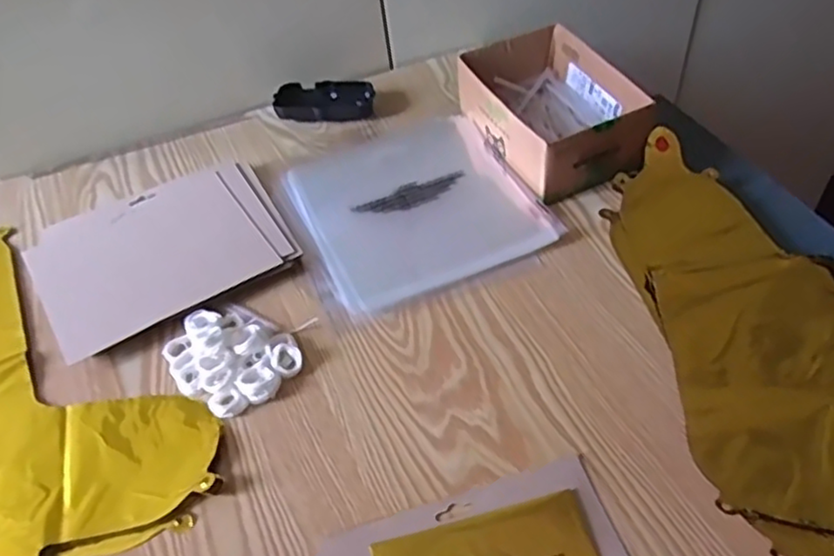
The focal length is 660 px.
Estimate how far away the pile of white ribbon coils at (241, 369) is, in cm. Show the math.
Edge pixels: (184, 322), (281, 387)
Real span ≈ 9.3 cm
Apparent span = √((281 - 184)² + (387 - 322)²) = 117 px
Depth = focal length · real span / apparent span = 660 · 9.3 / 117 = 52.5 cm
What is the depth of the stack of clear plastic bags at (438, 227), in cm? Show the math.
Edge pixels: (337, 299), (557, 218)
Real span ≈ 22.9 cm
Apparent span = √((557 - 337)² + (299 - 218)²) = 234 px
Depth = focal length · real span / apparent span = 660 · 22.9 / 234 = 64.6 cm
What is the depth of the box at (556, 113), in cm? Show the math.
Edge pixels: (473, 49), (609, 180)
Real span ≈ 19.2 cm
Apparent span = √((609 - 473)² + (180 - 49)²) = 189 px
Depth = focal length · real span / apparent span = 660 · 19.2 / 189 = 67.0 cm
